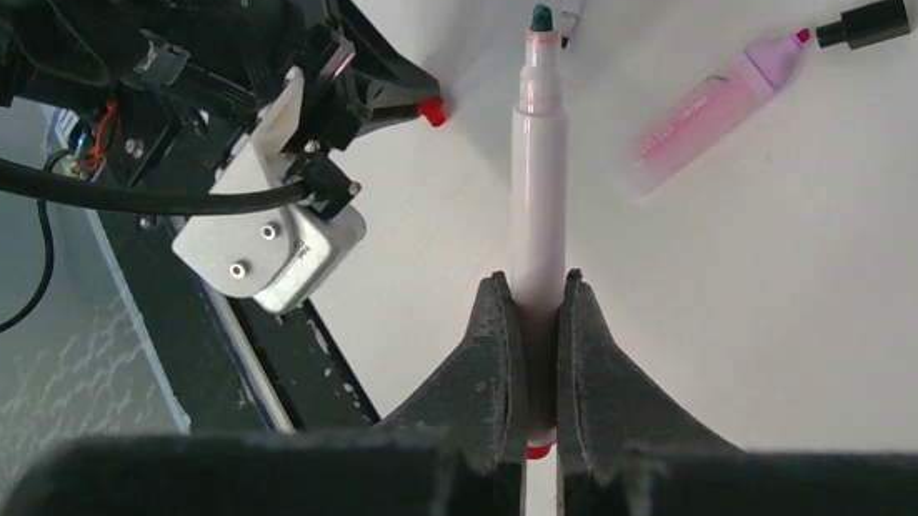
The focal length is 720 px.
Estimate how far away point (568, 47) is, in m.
0.355
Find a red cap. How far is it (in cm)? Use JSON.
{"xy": [430, 109], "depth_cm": 38.0}
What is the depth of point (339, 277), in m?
0.410
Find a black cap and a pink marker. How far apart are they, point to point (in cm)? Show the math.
Black cap: pixel (877, 22), depth: about 27.5 cm
Pink marker: pixel (740, 89), depth: about 29.8 cm
Gap in the image plane: about 5.2 cm
Depth gap = 29.8 - 27.5 = 2.3 cm
Straight-line distance = sqrt(gap in the image plane^2 + depth gap^2) = sqrt(5.2^2 + 2.3^2) = 5.7 cm
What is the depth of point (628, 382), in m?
0.093
